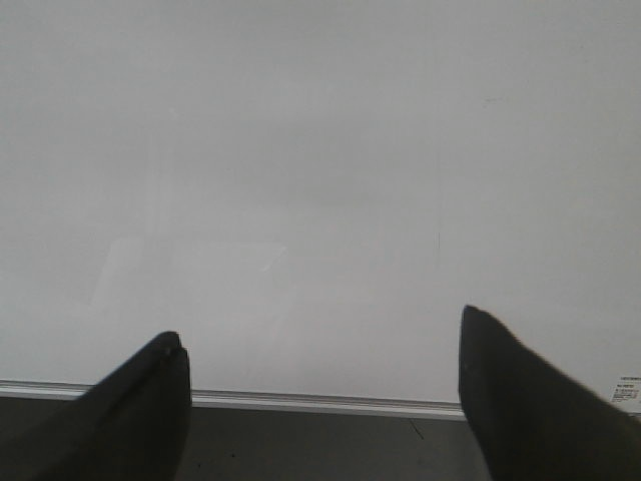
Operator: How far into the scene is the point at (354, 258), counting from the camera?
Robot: 13.7 inches
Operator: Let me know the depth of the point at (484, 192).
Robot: 12.7 inches
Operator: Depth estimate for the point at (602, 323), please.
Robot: 14.3 inches
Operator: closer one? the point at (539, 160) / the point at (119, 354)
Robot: the point at (539, 160)
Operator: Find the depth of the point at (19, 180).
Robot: 13.1 inches
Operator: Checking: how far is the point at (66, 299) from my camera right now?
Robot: 14.8 inches
